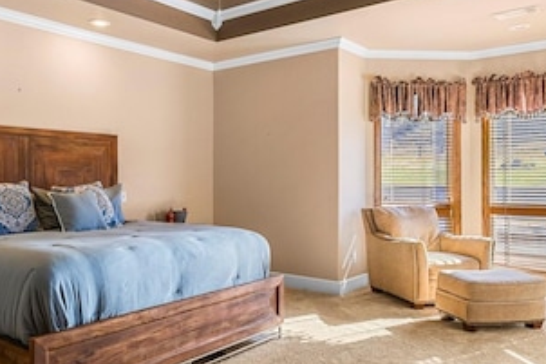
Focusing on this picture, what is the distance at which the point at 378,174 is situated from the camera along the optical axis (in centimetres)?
594

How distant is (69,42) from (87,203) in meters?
1.72

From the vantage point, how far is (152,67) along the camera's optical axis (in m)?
5.62

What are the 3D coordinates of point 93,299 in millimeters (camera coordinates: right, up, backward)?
(-939, -610, -2643)

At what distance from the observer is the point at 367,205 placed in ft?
19.3

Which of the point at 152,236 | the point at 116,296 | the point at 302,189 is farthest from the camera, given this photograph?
the point at 302,189

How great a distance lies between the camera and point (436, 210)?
6.05 m

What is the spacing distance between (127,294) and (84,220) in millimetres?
1338

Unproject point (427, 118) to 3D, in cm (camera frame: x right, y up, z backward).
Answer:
(170, 70, -596)

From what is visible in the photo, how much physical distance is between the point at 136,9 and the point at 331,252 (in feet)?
9.85

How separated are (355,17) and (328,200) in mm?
1812

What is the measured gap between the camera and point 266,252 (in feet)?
13.0

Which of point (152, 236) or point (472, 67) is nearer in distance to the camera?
point (152, 236)

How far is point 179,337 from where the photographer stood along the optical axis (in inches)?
124

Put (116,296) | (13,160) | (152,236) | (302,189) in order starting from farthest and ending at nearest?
(302,189) > (13,160) > (152,236) > (116,296)

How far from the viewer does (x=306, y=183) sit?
220 inches

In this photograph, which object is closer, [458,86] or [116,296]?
[116,296]

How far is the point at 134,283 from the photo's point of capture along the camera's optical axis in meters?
2.87

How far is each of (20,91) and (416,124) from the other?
415 cm

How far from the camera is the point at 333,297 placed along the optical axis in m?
5.24

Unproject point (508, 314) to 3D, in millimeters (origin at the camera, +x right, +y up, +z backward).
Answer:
(1814, -1026, -4164)

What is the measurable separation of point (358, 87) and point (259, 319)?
3.00 meters

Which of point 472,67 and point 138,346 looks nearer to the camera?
point 138,346
